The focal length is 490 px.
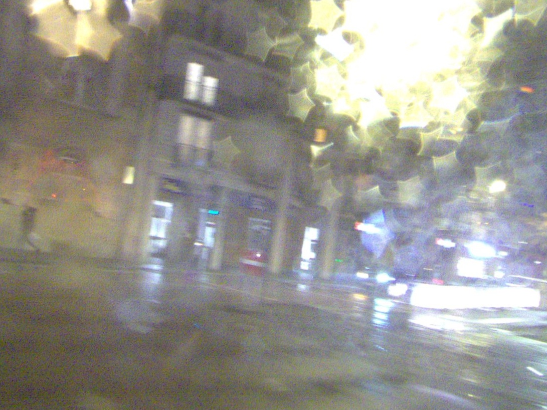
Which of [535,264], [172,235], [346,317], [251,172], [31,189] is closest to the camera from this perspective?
[346,317]

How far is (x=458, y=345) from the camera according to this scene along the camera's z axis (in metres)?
10.0

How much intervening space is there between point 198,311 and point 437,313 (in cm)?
962

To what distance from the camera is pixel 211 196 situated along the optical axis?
23.9 metres

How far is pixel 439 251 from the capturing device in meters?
43.6

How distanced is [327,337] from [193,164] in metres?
15.4

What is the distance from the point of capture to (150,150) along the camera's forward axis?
2168 centimetres

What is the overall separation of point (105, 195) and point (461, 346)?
1517 centimetres

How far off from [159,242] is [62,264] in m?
7.50

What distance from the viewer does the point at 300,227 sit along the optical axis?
31.9 metres

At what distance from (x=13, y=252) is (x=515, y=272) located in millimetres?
45134

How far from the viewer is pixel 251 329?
1063 cm

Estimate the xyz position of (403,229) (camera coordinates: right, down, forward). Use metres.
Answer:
(3.79, 0.69, 14.56)

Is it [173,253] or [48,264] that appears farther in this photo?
[173,253]

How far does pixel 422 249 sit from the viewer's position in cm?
4009

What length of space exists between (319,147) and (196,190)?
25.7 ft

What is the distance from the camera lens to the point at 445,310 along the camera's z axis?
17463mm

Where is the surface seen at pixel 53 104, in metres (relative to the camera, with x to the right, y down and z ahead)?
(-8.46, -3.71, 19.02)

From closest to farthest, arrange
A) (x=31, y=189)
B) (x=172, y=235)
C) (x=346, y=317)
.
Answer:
(x=346, y=317) < (x=31, y=189) < (x=172, y=235)

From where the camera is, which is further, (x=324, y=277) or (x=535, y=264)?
(x=535, y=264)

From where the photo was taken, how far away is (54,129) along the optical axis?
19.0 metres

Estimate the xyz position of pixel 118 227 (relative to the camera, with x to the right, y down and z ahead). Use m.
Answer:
(-6.53, 0.92, 20.58)

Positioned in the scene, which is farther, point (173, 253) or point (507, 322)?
point (173, 253)
